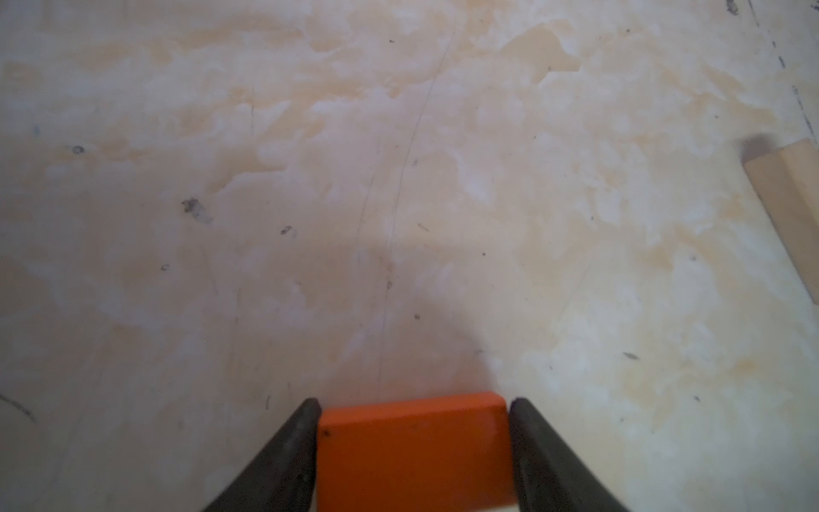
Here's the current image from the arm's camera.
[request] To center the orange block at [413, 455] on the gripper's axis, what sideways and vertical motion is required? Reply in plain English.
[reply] To point right at the orange block at [413, 455], I need to shift 0.0 centimeters left and 0.4 centimeters down.
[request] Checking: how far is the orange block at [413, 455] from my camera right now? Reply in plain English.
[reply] The orange block at [413, 455] lies at roughly 8.8 centimeters from the camera.
